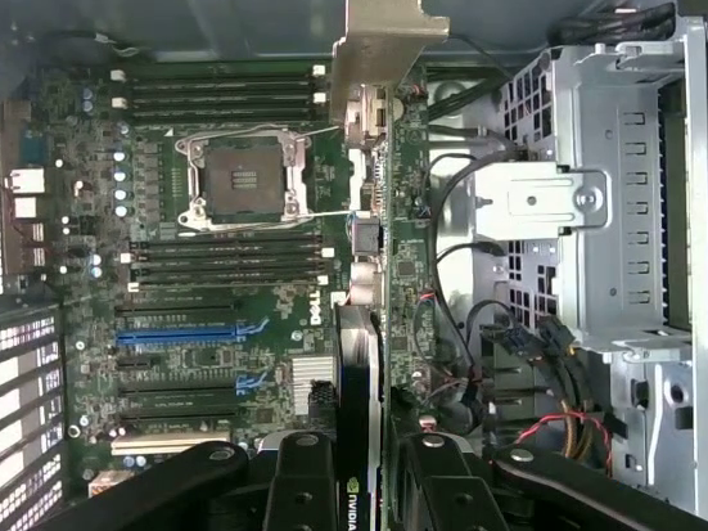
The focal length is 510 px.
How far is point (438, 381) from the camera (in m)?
0.396
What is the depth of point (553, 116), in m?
0.321
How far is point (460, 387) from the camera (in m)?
0.389
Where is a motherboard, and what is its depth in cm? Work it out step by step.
Pixel: (198, 256)
Opposite edges: (45, 280), (425, 252)
Apparent span = sqrt((425 - 45)^2 + (280 - 252)^2) = 381 px
Actual span: about 29.1 cm
Distance from the camera = focal length * actual span / apparent span = 510 * 29.1 / 381 = 39.0 cm
